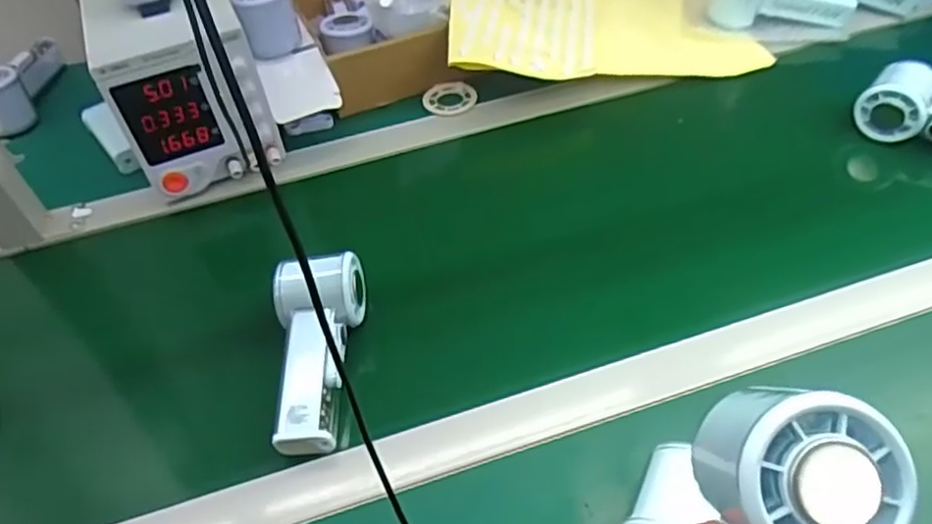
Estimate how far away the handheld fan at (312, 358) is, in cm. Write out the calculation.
Endpoints: (320, 256), (317, 455)
Actual size ≈ 14.6 cm
Apparent size = √((320 − 317)² + (455 − 256)²) = 199 px
Focal length ≈ 670 px
Depth = focal length × actual size / apparent size = 670 × 14.6 / 199 = 49.2 cm
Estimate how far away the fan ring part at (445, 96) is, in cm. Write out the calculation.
Endpoints: (421, 102), (478, 95)
Actual size ≈ 6.1 cm
Apparent size = √((478 − 421)² + (102 − 95)²) = 57 px
Depth = focal length × actual size / apparent size = 670 × 6.1 / 57 = 71.7 cm
